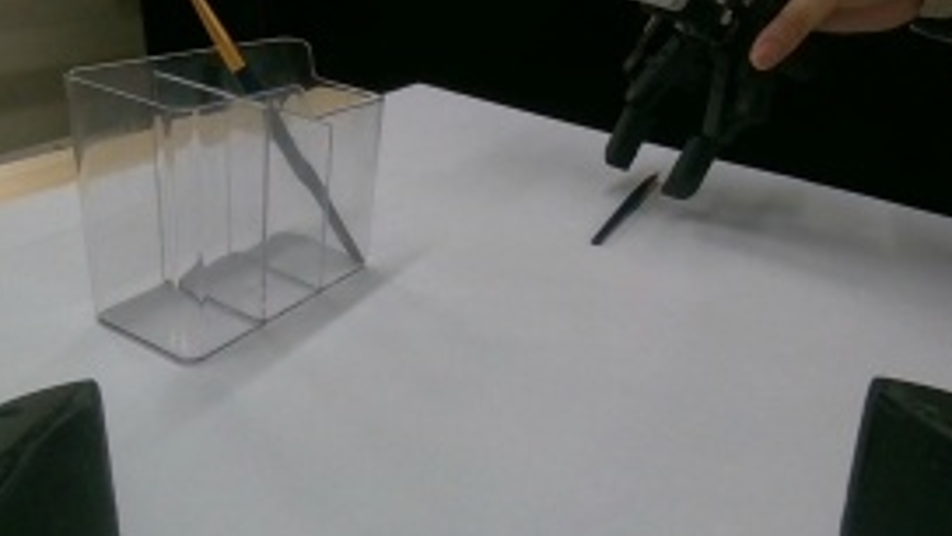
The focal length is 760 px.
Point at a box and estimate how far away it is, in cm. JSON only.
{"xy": [225, 173], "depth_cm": 27.4}
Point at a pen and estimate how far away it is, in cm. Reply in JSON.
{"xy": [229, 50], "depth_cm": 32.3}
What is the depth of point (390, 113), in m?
0.63
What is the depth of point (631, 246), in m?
0.45
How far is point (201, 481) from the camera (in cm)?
24.7
